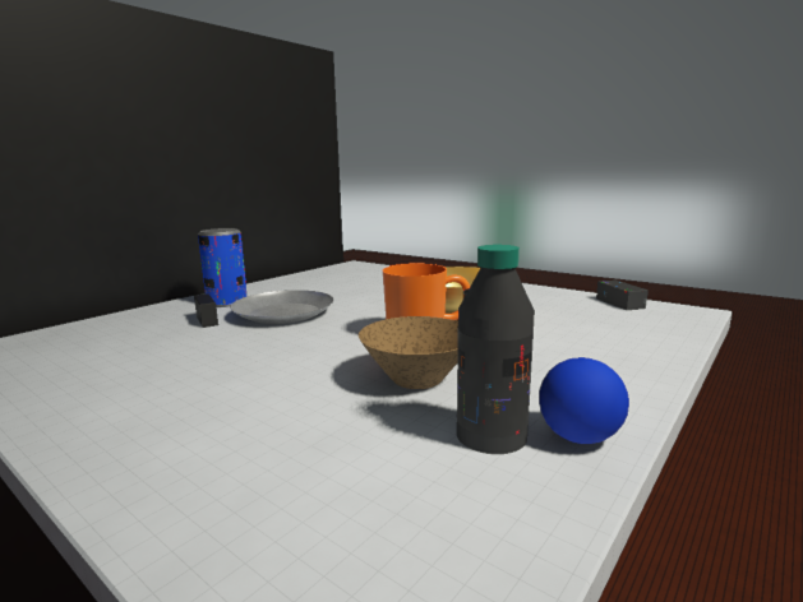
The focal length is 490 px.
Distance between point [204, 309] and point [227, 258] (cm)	12
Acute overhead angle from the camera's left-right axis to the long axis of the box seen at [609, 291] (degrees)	75
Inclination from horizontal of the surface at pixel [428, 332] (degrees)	56
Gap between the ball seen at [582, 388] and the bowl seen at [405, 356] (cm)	8
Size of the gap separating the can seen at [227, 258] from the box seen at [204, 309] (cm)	4
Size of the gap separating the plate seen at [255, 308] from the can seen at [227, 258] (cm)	3
